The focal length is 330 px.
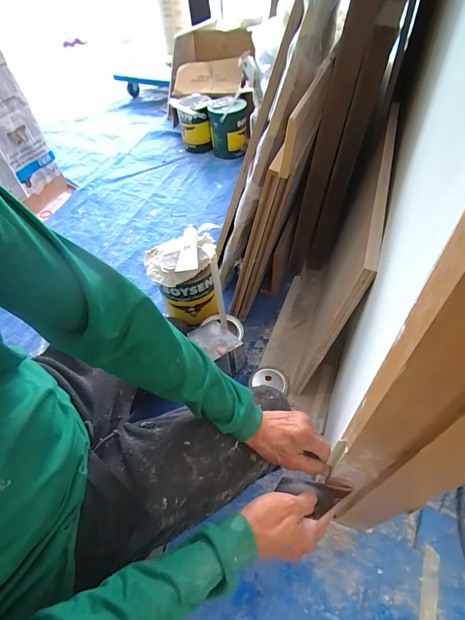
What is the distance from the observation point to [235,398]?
1.452 feet

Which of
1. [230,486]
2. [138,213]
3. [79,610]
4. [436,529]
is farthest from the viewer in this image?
[138,213]

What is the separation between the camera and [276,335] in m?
0.876

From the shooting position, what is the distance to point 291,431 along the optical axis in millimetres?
433

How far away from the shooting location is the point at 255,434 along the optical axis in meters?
0.446

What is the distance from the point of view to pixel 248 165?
28.91 inches

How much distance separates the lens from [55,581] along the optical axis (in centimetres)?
35.1

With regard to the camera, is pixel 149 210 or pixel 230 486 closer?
pixel 230 486

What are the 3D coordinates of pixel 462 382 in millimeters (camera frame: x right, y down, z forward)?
(147, 46, 210)

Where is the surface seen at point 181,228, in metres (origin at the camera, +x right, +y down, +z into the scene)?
(-0.192, -0.304, 1.238)

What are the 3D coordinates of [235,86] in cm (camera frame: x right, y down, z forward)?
(1.2, -93.6, 138.4)

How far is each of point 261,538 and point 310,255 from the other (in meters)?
0.771

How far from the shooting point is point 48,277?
1.014ft

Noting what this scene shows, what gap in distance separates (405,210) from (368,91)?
25.8 centimetres

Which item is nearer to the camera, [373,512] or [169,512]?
[169,512]

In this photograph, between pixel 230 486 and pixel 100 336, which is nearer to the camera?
pixel 100 336

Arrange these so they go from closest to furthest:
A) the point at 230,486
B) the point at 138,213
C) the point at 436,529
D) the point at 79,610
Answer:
the point at 79,610
the point at 230,486
the point at 436,529
the point at 138,213

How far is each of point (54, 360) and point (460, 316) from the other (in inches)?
22.22

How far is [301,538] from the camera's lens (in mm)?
366

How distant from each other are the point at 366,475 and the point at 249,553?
161 mm

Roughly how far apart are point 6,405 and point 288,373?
1.931 feet

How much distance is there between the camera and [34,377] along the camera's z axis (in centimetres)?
42.2

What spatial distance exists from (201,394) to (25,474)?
19.5 centimetres
